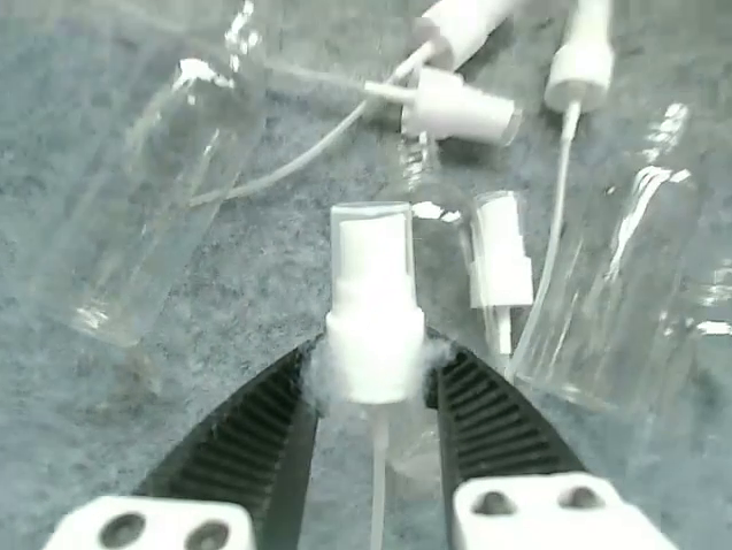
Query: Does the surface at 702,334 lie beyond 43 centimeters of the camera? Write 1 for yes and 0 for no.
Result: 0
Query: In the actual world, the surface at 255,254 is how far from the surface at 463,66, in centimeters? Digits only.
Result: 11.2
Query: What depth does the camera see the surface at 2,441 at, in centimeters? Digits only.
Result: 17.5
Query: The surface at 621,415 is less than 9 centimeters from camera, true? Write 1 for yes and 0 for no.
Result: 0
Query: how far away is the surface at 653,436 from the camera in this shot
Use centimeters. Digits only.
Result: 21.3
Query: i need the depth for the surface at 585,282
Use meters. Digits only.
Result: 0.212
